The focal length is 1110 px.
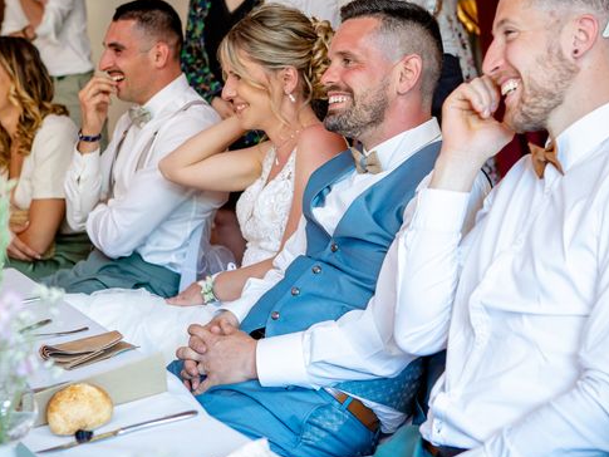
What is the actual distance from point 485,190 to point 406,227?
28cm

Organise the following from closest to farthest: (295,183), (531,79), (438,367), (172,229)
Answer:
(531,79) → (438,367) → (295,183) → (172,229)

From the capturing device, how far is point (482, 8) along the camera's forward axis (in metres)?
3.73

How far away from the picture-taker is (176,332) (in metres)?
2.93

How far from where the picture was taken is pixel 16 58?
4.21 meters

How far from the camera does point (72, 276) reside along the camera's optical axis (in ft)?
12.0

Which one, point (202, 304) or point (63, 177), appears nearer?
point (202, 304)

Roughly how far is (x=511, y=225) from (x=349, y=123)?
29.1 inches

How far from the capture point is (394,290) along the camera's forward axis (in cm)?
217

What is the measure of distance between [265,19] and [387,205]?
866 mm

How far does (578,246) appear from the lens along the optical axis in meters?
1.75

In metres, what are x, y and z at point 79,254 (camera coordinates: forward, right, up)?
(4.06, -0.82, -0.09)

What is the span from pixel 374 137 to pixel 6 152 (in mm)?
2178

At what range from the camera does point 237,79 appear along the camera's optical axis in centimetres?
312

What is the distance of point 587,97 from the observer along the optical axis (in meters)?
1.88

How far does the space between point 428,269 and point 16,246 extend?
7.56ft

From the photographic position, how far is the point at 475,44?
19.5 ft

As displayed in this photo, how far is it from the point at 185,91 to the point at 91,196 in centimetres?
48

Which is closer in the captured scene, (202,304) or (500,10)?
(500,10)

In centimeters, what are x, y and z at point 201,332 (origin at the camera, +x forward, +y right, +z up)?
(250, -23, -23)

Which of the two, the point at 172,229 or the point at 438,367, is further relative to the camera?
the point at 172,229

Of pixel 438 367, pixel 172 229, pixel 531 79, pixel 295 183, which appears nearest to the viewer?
pixel 531 79

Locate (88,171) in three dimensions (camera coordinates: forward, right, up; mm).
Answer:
(3743, -727, 193)
